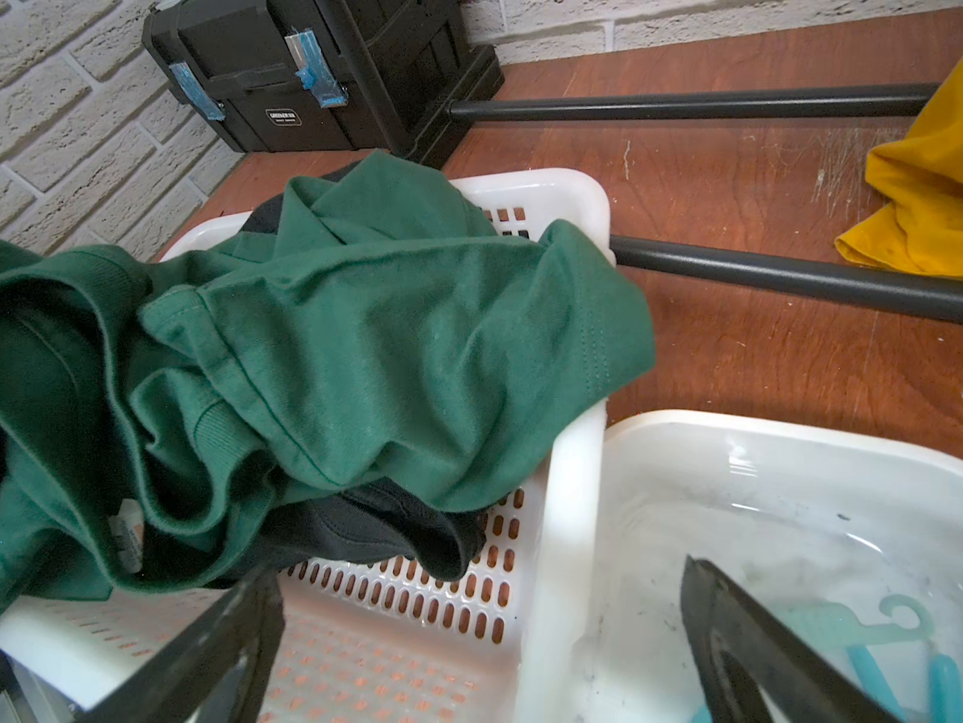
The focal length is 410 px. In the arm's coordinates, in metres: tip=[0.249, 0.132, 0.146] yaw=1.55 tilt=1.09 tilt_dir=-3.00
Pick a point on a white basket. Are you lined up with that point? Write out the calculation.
White basket: pixel (402, 649)
Going straight down, the gripper lands at: (524, 602)
Offset right in the image ≈ -0.083 m
Offset up in the image ≈ -0.012 m
Image right, in the arm's axes = (cos(yaw), sin(yaw)) = (cos(1.55), sin(1.55)) = (0.021, 1.000)
Image up, in the arm's axes = (-sin(yaw), cos(yaw)) = (-1.000, 0.021)
Move = offset right × image right + offset up × image up = -0.083 × (0.021, 1.000) + (-0.012) × (-1.000, 0.021) = (0.010, -0.083) m
New position = tip + move = (0.249, 0.132) + (0.010, -0.083) = (0.259, 0.049) m
Distance to move = √(0.010² + (-0.083)²) = 0.084 m
Lined up (within 0.02 m)? 0.084 ≥ 0.02, so no
